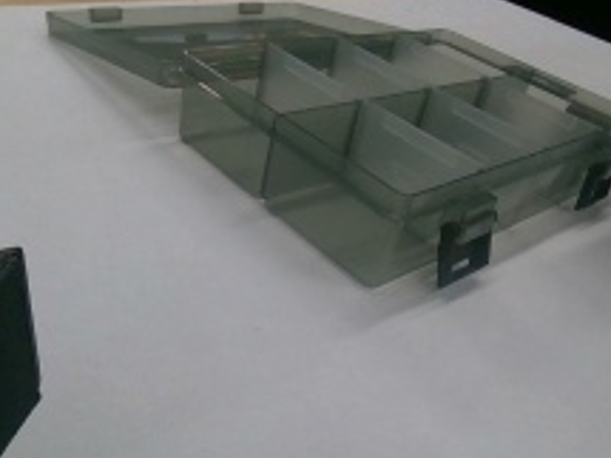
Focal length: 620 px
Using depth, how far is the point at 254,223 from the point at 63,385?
0.10 meters
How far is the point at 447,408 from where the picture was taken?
0.18 meters
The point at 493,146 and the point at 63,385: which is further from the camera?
The point at 493,146
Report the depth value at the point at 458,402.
0.19 meters
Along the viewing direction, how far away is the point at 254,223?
0.24 meters
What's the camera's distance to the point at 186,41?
0.40 meters
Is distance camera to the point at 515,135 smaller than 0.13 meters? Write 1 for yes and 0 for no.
0
